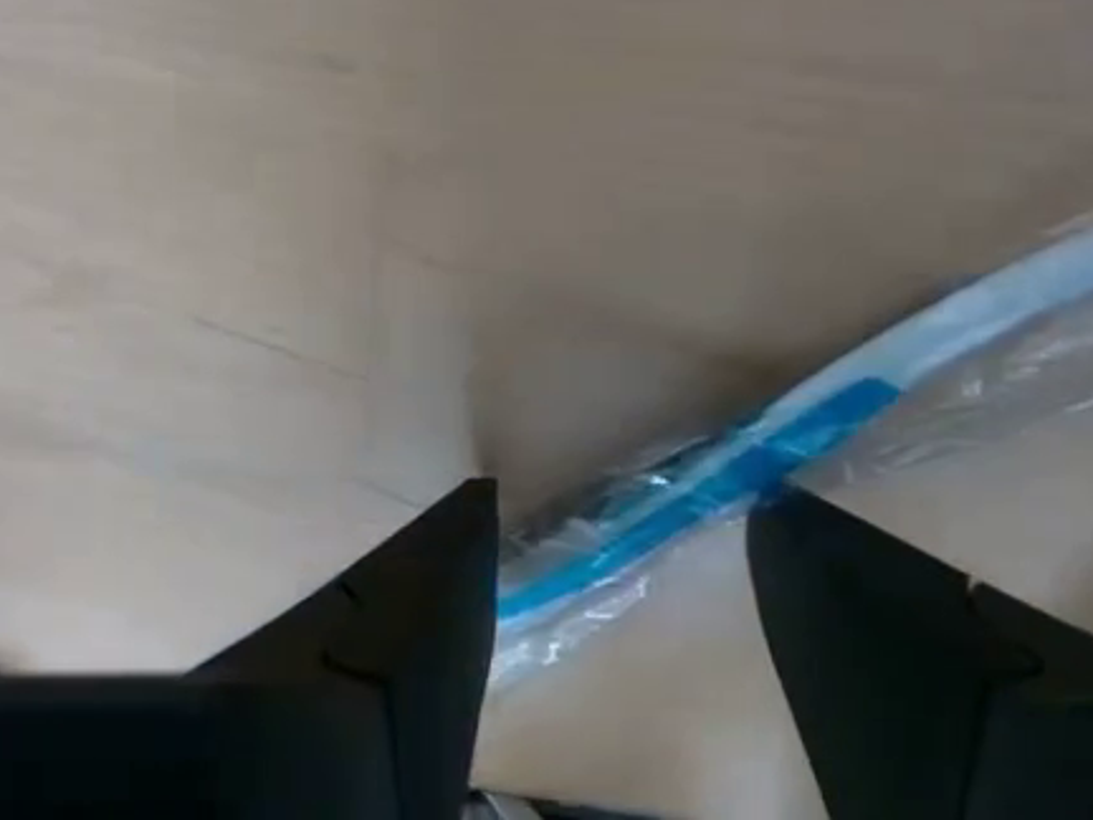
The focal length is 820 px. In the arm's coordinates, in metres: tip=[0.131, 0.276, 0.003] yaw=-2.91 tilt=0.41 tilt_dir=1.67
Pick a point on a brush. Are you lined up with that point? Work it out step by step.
Brush: at (745, 479)
Where the gripper would land: (622, 500)
Error right in the image ≈ 0.015 m
Error up in the image ≈ 0.006 m
Image right, in the arm's axes = (cos(yaw), sin(yaw)) = (cos(-2.91), sin(-2.91)) = (-0.973, -0.230)
Image up, in the arm's axes = (-sin(yaw), cos(yaw)) = (0.230, -0.973)
Move = error right × image right + error up × image up = 0.015 × (-0.973, -0.230) + 0.006 × (0.230, -0.973) = (-0.013, -0.009) m
New position = tip + move = (0.131, 0.276) + (-0.013, -0.009) = (0.118, 0.267) m
Distance to move = √((-0.013)² + (-0.009)²) = 0.016 m
Lined up (within 0.02 m)? 0.016 < 0.02, so yes
